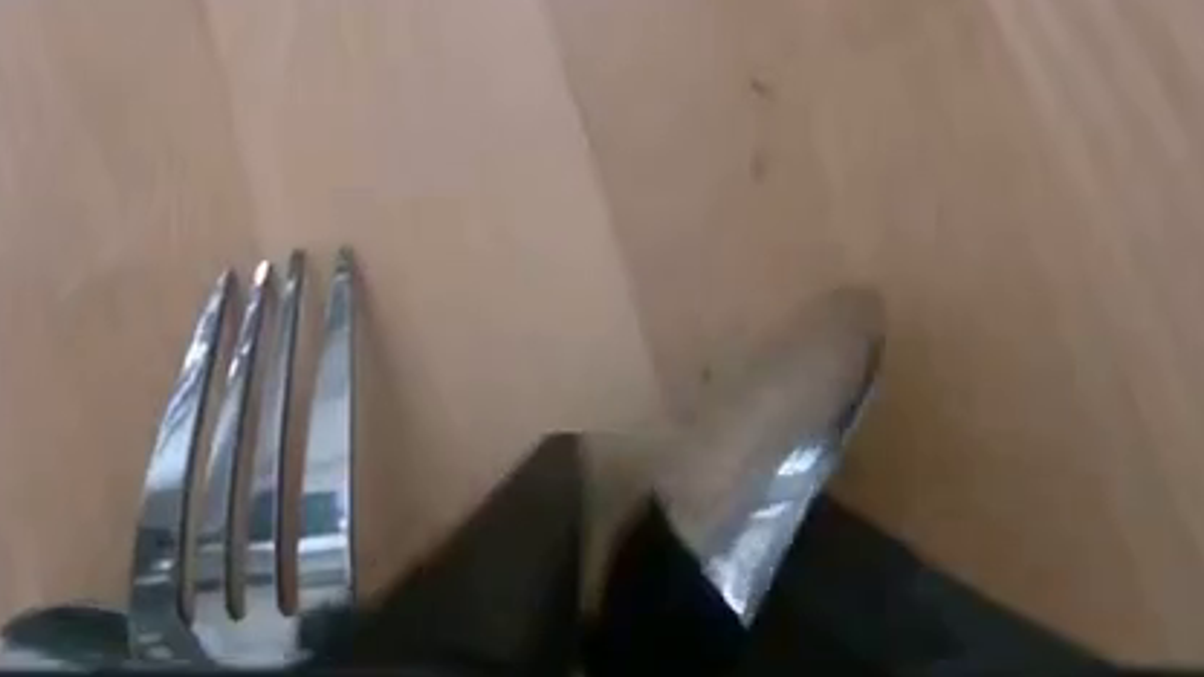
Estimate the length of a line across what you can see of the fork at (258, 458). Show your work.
Real span ≈ 2.3 cm
Edge pixels: (151, 458), (351, 458)
Apparent span = 351 - 151 = 200 px
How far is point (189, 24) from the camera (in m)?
0.13
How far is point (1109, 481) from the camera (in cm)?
9.7
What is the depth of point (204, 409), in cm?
10.5
